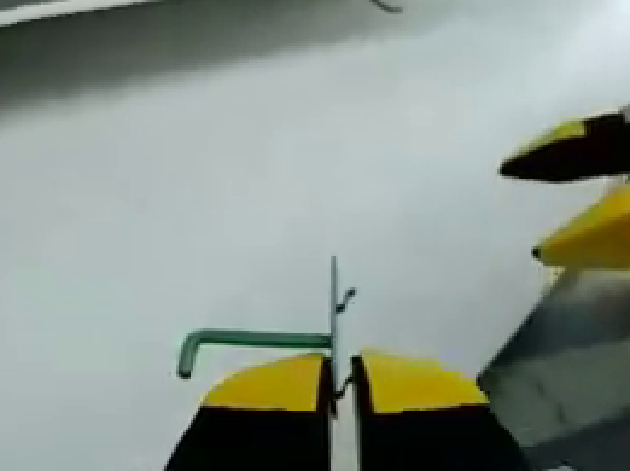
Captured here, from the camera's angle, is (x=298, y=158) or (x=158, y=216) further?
(x=298, y=158)

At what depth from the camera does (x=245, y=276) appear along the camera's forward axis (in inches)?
11.36

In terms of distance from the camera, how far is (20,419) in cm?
20.0

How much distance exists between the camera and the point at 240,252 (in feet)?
0.971

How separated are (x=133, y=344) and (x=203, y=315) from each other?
0.136 ft

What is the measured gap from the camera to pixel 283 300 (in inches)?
11.44

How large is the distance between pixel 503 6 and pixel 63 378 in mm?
712

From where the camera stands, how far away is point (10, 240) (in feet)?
0.782

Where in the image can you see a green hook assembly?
[247, 339]

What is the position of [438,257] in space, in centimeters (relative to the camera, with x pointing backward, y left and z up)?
(-35.4, -8.5, -1.7)

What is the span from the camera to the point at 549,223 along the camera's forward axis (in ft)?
1.392

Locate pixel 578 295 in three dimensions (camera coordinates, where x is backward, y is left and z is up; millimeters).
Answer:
(-362, -201, -56)

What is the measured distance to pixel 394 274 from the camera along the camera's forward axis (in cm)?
33.1

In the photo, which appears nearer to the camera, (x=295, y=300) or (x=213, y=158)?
(x=295, y=300)

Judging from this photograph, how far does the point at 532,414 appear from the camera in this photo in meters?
0.318

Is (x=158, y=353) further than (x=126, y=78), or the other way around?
(x=126, y=78)

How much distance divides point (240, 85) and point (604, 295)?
319mm

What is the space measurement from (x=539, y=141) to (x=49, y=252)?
25.8cm
